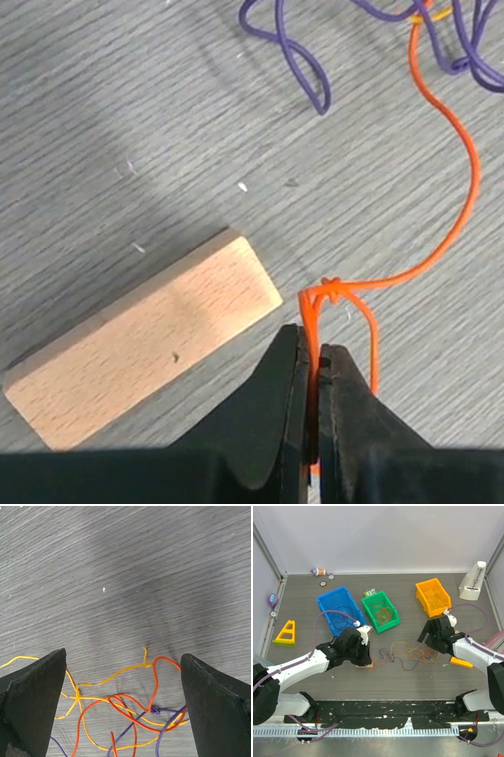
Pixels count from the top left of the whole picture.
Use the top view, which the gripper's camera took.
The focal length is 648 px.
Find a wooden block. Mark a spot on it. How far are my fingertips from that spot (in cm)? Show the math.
Where the fingertips would meet: pixel (313, 353), depth ≈ 14.9 cm
Wooden block: pixel (142, 340), depth ≈ 17.5 cm
Ahead = object depth − fingertip depth = 17.5 − 14.9 = 2.6 cm
Right of the fingertips ≈ -4.7 cm
Down from the fingertips ≈ 0.0 cm
Straight-line distance = √(ahead² + right² + down²) = √(2.6² + (-4.7)² + 0.0²) = 5.4 cm
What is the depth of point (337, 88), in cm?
19.6
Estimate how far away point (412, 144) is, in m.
0.210
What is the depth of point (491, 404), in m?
0.246
